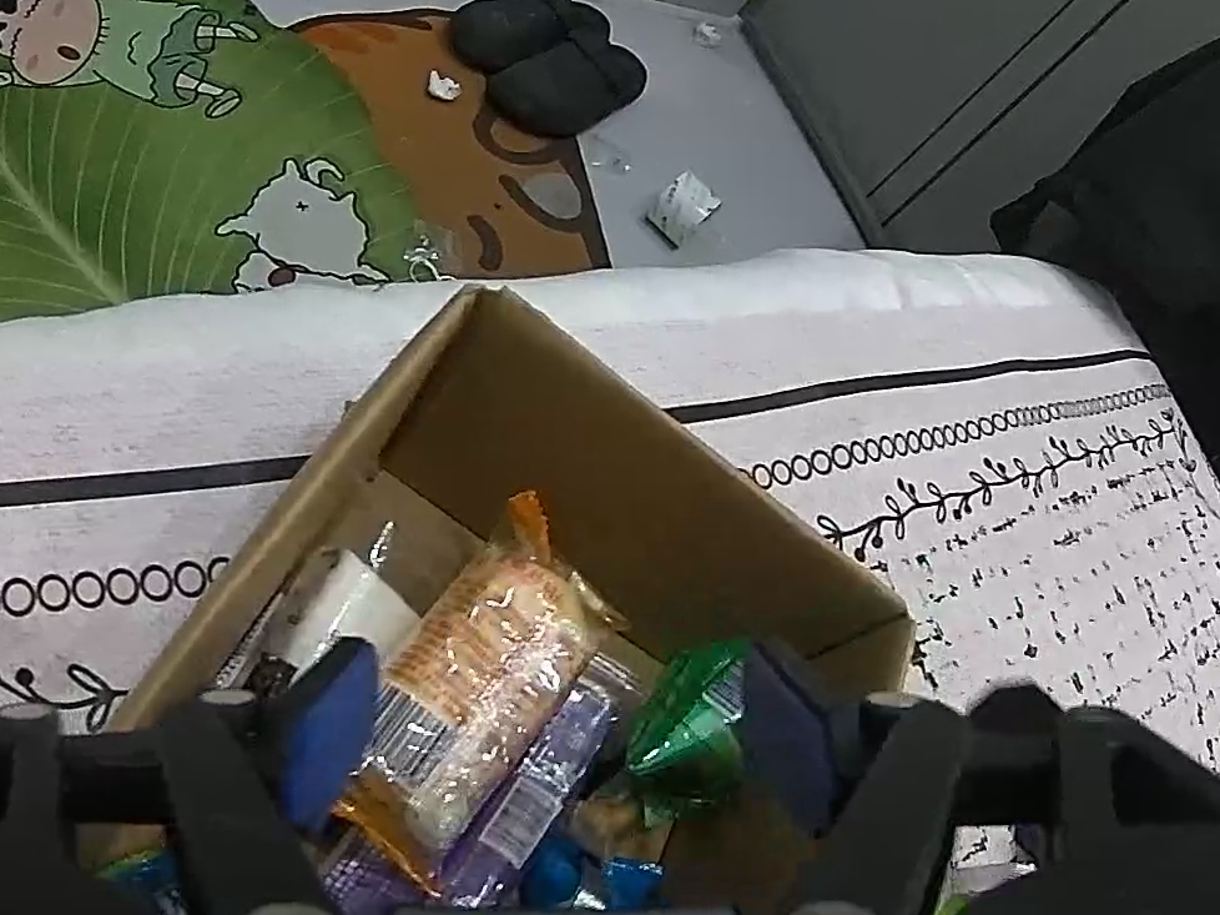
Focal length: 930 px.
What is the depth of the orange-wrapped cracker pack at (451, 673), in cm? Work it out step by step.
Real size ≈ 4.0 cm
Opposite edges: (404, 642), (538, 732)
Size in the image = sqrt((538 - 404)^2 + (732 - 642)^2) = 161 px
Distance from the camera = focal length * real size / size in the image = 930 * 4.0 / 161 = 23.1 cm
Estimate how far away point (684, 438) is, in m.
0.234
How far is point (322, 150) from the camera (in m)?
0.933
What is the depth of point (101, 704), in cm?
22.1
